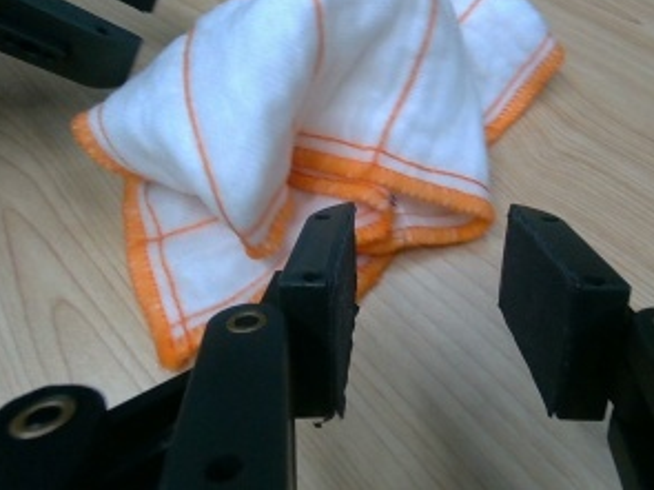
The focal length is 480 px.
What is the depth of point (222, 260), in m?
0.16
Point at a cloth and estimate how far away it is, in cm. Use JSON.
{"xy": [280, 92], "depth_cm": 13.1}
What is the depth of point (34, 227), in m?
0.17
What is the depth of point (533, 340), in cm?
8.7
